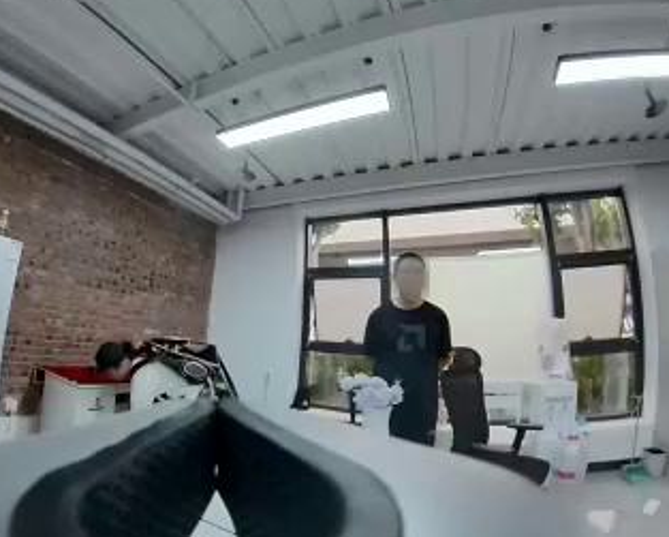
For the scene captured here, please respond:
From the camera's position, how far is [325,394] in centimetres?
366.5

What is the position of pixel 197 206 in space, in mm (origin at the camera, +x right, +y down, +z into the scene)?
(-1502, -698, 3334)

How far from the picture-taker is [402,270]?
1.883 m

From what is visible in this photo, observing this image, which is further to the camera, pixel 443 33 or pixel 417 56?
pixel 417 56

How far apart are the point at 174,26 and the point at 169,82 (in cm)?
42.6

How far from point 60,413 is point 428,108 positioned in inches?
140.63

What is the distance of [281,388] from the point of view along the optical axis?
3.547 metres

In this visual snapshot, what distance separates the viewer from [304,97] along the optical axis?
2.295 metres

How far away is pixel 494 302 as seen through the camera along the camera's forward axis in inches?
134.30

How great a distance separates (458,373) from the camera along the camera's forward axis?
2179mm

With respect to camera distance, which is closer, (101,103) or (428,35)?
(428,35)

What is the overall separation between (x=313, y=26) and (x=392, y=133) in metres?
1.364

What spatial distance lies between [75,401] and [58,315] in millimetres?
804

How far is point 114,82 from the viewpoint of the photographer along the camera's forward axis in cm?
179.1

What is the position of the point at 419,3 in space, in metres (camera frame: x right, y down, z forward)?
(0.589, -1.441, 1.556)

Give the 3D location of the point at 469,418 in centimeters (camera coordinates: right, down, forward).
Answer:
(88.9, 93.2, 204.7)

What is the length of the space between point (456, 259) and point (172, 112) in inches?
122.62

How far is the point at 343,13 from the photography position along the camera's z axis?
5.257 feet

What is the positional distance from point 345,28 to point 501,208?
263.1cm

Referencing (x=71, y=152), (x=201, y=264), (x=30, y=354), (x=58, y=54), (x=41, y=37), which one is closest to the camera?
(x=41, y=37)

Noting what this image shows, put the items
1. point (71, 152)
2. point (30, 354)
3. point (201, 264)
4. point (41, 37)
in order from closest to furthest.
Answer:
point (41, 37)
point (30, 354)
point (71, 152)
point (201, 264)

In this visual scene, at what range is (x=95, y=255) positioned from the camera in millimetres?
2237

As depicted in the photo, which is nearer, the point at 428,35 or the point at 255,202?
the point at 428,35
